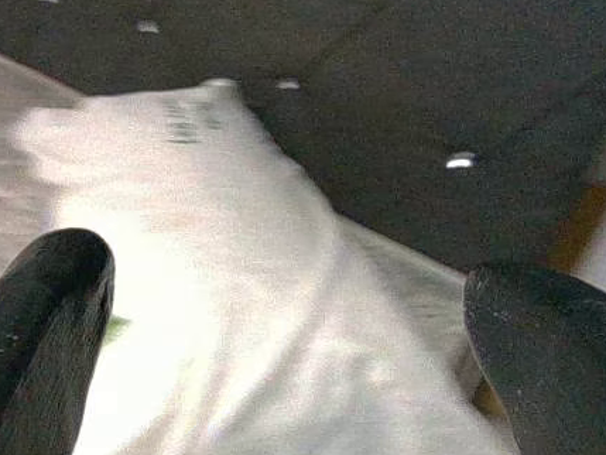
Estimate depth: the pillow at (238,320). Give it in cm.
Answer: approximately 44.2 cm
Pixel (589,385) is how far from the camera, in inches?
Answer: approximately 2.8 in
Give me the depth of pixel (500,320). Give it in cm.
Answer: approximately 9.4 cm
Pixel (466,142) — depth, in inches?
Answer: approximately 28.2 in
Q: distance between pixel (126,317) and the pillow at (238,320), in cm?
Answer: approximately 8.7 cm
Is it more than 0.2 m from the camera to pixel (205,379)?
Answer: yes
